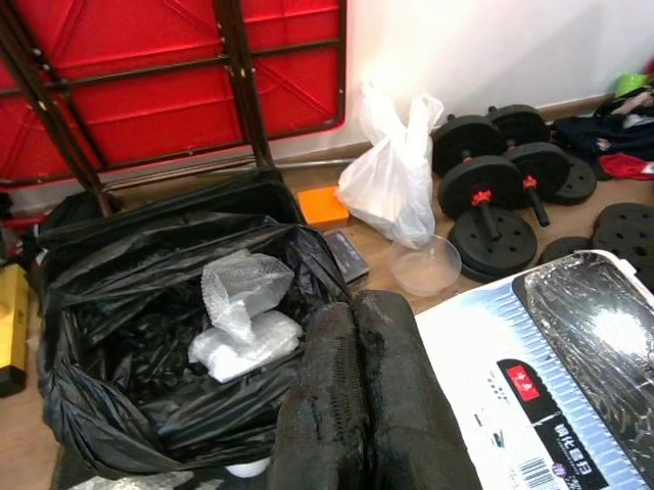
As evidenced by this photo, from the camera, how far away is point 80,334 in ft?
2.229

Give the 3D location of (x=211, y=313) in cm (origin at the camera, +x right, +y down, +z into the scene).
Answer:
(-20.0, 11.5, 69.4)

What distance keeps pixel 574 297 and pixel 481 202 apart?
677 mm

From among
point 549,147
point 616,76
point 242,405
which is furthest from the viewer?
point 616,76

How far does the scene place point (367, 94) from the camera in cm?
103.5

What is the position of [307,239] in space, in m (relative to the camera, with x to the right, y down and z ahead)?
(-0.044, -0.010, 0.767)

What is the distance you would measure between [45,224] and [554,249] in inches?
51.11

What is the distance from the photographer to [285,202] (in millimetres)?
825

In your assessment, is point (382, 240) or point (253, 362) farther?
point (382, 240)

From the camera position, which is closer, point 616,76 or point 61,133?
point 61,133

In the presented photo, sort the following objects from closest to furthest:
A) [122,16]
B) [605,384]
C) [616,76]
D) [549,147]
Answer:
[605,384], [122,16], [549,147], [616,76]

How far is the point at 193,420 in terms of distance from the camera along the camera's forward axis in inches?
25.56

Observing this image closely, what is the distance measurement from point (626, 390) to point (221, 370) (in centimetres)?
57.6

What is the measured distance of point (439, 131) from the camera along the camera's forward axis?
1126 mm

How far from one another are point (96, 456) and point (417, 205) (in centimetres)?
81.4

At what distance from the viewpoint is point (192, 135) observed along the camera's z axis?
1002mm

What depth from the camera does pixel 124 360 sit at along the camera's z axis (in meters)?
0.774

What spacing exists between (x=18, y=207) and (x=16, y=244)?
0.105 meters

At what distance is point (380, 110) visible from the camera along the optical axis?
3.333 ft

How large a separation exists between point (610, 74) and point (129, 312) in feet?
5.015

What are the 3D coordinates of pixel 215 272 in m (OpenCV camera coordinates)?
(-0.196, 0.046, 0.704)

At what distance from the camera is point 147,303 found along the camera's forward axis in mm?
744

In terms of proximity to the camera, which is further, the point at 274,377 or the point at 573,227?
the point at 573,227
